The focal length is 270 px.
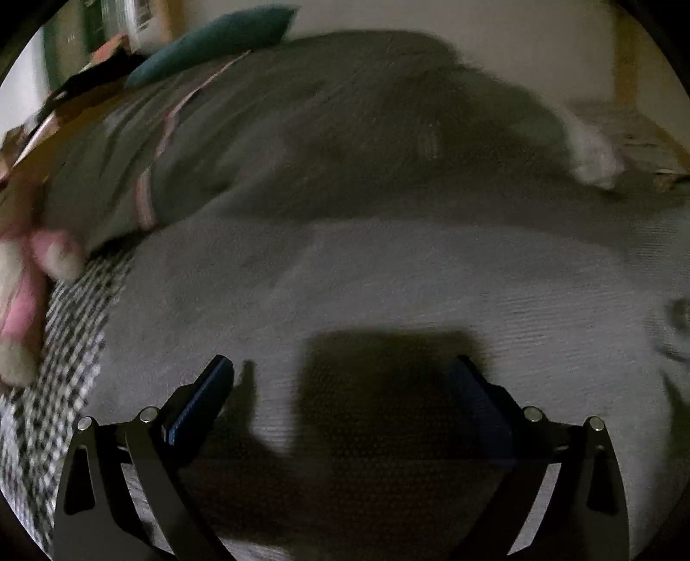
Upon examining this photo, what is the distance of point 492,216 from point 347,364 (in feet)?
0.417

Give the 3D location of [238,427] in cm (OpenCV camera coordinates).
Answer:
(-4.5, 6.1, 9.6)

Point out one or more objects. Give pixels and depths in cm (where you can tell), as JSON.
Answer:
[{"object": "checked bedsheet", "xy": [64, 358]}, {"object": "teal cushion", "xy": [215, 43]}, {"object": "large grey knit sweater", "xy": [388, 276], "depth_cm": 12.9}]

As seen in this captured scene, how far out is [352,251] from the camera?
5.27 inches

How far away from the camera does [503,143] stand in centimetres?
15.7

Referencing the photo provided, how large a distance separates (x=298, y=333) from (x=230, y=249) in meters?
0.061

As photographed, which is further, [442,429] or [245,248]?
[245,248]

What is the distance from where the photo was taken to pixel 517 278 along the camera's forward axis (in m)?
0.129

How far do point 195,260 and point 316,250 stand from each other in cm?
7.1

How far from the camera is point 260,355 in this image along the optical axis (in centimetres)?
11.2

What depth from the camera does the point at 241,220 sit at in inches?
5.58

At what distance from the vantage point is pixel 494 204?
0.149 meters

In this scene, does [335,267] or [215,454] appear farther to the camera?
[335,267]

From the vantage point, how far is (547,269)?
5.16 inches

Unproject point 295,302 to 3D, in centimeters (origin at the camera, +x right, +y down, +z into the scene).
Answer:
(-2.3, 0.8, 12.4)

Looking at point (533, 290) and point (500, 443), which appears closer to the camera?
point (500, 443)

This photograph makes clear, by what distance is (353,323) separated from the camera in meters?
0.119

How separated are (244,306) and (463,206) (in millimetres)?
137
